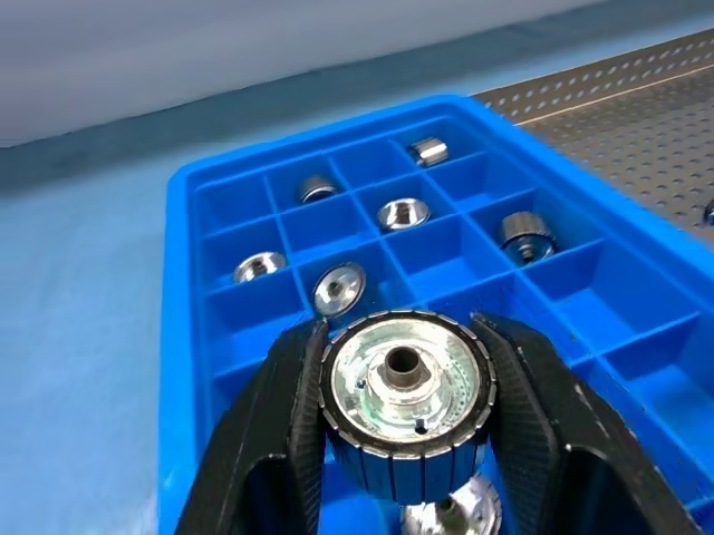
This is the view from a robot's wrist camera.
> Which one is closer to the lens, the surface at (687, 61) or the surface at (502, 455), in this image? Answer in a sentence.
Pretty sure it's the surface at (502, 455).
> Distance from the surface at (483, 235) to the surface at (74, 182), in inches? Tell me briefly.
roughly 17.1 inches
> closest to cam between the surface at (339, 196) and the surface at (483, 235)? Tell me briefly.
The surface at (483, 235), it seems.
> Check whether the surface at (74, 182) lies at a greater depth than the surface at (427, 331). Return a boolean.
true
